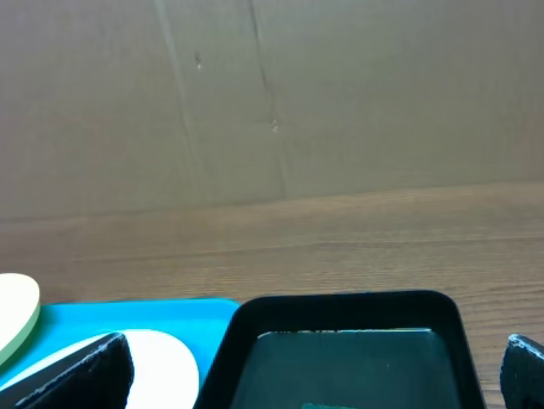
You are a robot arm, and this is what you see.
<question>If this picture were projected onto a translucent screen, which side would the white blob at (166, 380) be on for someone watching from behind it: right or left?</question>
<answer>Right</answer>
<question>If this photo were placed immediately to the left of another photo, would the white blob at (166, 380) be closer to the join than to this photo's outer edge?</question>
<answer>No</answer>
